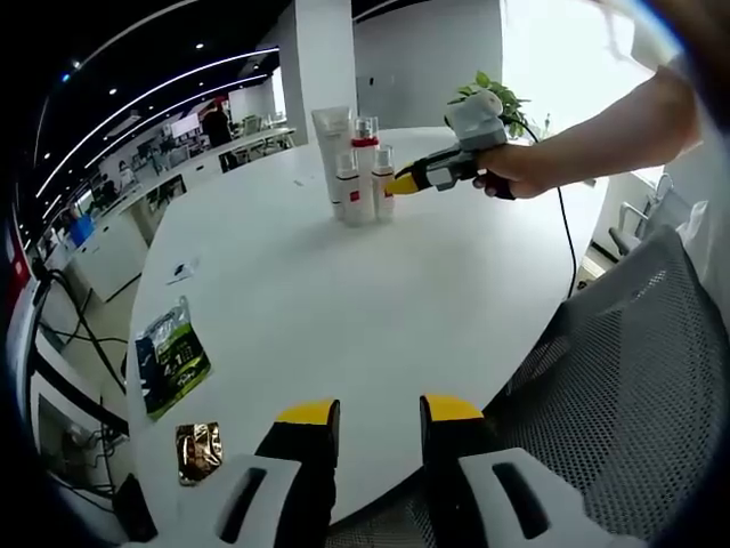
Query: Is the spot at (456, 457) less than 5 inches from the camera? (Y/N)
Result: Y.
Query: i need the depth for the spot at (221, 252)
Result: 345 millimeters.
